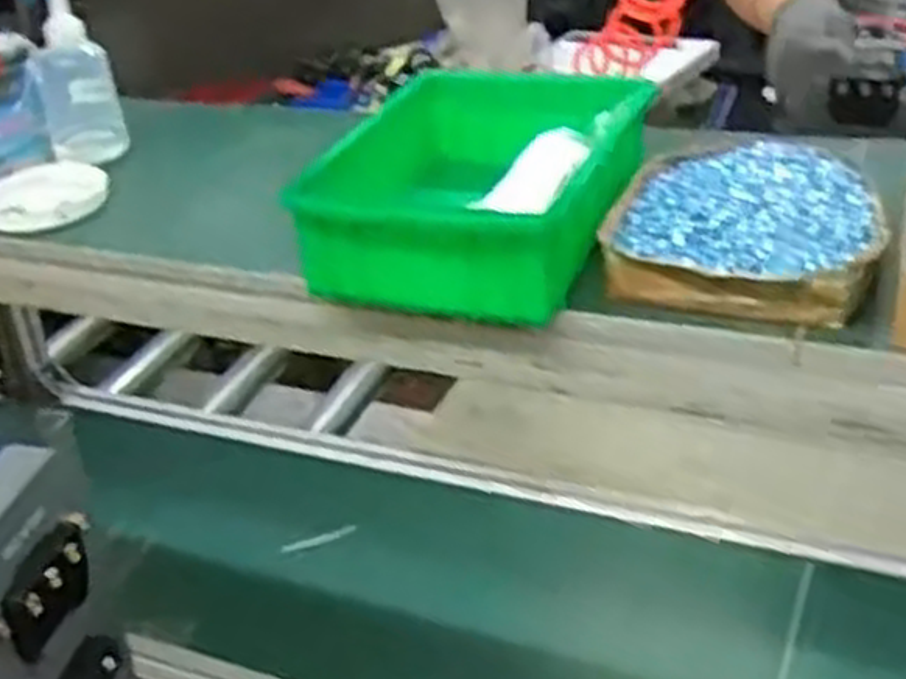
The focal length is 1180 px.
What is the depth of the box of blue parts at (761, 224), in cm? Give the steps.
Edges: (609, 211), (888, 245)
Actual size ≈ 17.5 cm
Size in the image = √((888 − 609)² + (245 − 211)²) = 281 px
Distance = focal length × actual size / size in the image = 1180 × 17.5 / 281 = 73.5 cm
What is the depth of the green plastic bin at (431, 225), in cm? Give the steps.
Edges: (285, 190), (626, 187)
Actual size ≈ 22.6 cm
Size in the image = √((626 − 285)² + (190 − 187)²) = 341 px
Distance = focal length × actual size / size in the image = 1180 × 22.6 / 341 = 78.2 cm
